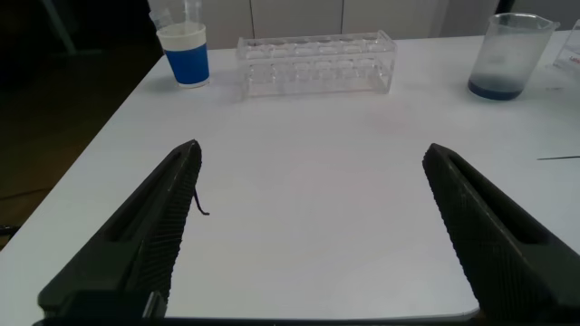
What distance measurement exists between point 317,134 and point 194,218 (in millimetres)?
190

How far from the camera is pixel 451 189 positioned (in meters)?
0.10

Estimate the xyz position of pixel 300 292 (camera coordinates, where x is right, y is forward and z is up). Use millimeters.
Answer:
(12, 229, -102)

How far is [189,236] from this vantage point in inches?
10.76

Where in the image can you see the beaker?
[512, 54]

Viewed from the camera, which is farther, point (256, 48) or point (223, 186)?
point (256, 48)

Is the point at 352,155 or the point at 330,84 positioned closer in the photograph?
the point at 352,155

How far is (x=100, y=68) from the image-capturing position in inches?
100.62

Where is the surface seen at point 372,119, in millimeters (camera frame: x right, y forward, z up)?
(124, 412, 60)

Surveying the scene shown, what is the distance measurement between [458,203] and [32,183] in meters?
1.93

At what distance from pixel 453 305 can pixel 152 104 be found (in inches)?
18.57

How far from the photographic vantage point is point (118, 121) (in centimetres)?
43.6

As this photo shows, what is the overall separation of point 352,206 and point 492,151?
7.71 inches

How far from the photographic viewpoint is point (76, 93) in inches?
87.23

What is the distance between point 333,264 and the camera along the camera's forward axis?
0.806ft

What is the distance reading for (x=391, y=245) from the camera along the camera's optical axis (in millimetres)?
256

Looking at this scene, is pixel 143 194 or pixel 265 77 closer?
pixel 143 194

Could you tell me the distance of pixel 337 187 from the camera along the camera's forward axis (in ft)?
1.03
